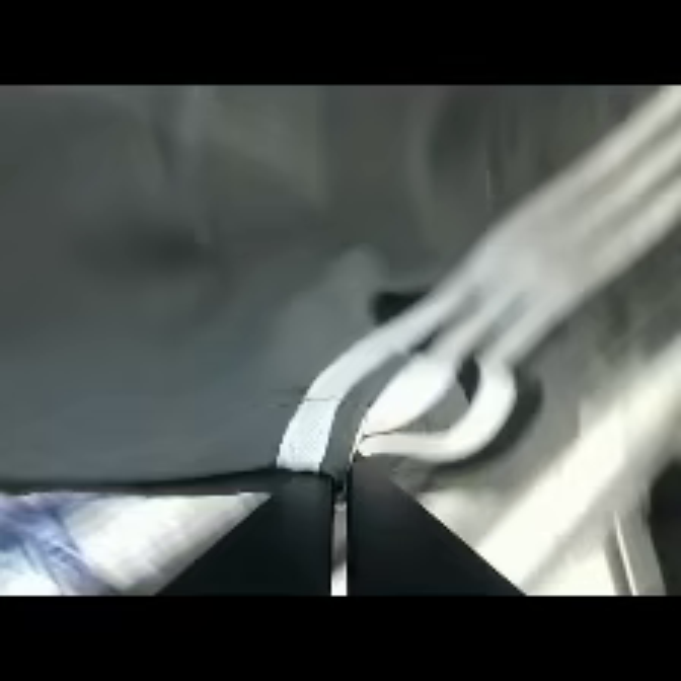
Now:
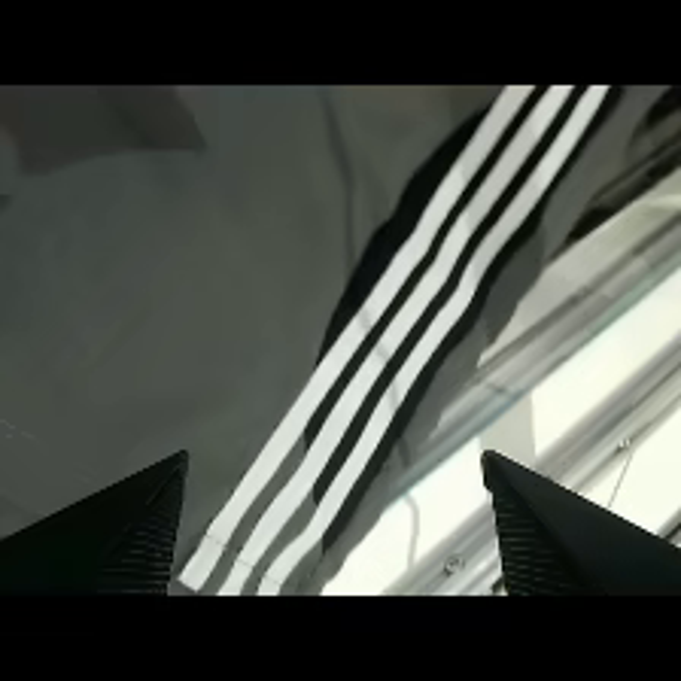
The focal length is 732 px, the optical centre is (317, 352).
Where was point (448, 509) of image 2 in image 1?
out of view
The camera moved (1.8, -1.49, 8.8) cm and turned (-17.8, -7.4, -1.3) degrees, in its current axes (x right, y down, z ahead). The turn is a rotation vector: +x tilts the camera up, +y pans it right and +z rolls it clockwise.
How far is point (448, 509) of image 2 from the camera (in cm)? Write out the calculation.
Same point in image 1: out of view, so can't triangulate
Estimated depth ≈ 36.3 cm
